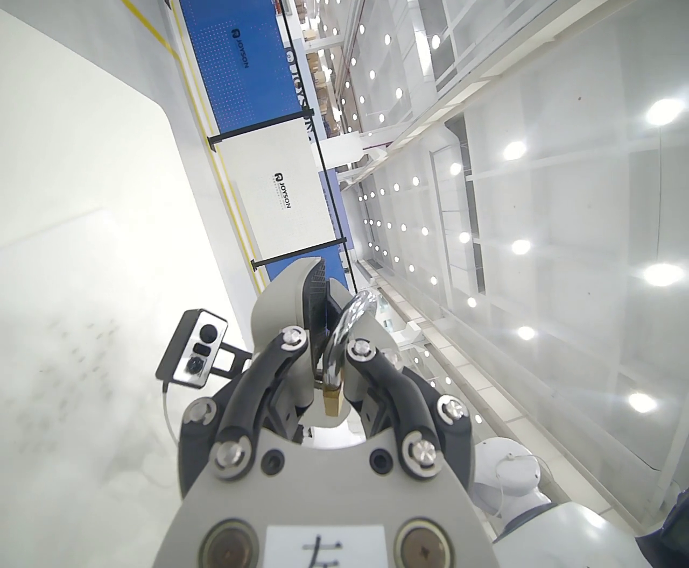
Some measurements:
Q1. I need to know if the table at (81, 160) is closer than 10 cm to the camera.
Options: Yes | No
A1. No

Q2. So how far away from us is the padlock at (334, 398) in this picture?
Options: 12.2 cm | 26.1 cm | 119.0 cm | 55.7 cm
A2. 12.2 cm

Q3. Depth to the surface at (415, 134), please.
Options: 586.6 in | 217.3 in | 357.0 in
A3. 217.3 in

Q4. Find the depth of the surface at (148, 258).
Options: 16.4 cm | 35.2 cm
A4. 35.2 cm

